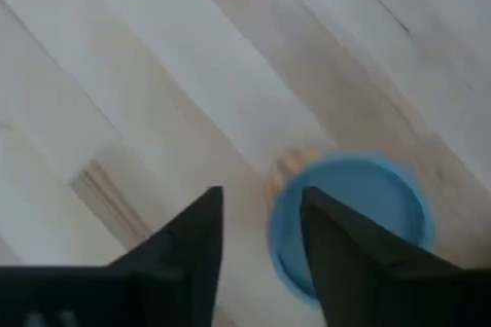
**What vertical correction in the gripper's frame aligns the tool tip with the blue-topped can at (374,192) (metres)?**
It's 0.032 m down.

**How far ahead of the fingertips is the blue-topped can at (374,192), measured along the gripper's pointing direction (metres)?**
Still 0.064 m.

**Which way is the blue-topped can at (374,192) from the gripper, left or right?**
Pretty sure it's right.

